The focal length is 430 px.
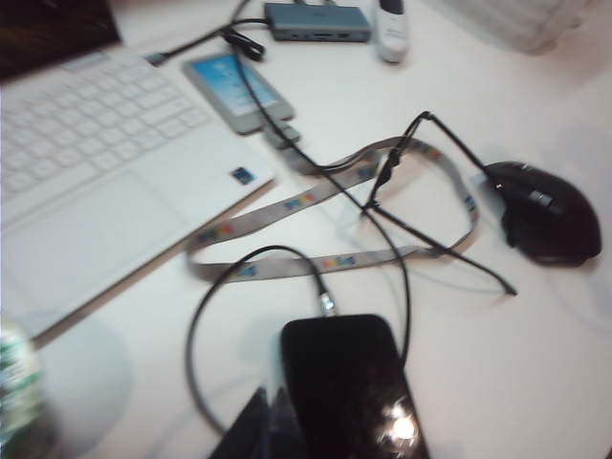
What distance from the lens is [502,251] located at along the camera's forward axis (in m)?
0.382

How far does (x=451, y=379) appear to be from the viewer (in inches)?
12.10

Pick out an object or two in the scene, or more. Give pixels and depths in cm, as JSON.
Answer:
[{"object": "charger plug", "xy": [329, 304], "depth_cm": 31.2}]

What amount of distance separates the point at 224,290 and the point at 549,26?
0.549 metres

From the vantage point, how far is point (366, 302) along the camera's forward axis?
328mm

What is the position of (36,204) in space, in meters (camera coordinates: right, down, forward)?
(-0.197, -0.019, 0.310)

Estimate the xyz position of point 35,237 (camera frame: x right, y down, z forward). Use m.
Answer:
(-0.190, 0.005, 0.297)

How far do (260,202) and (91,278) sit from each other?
0.452 feet

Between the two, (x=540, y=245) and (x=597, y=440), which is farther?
(x=540, y=245)

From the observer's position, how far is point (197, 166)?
0.359 m

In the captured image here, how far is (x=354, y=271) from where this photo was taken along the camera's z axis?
342 millimetres

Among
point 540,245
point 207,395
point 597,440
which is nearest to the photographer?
point 207,395

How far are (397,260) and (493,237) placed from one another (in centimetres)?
10.1

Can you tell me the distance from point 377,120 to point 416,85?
0.087m

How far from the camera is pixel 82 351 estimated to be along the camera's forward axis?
271mm

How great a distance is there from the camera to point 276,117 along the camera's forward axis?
16.33 inches

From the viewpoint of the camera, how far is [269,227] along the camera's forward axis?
0.349 m

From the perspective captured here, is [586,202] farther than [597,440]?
Yes
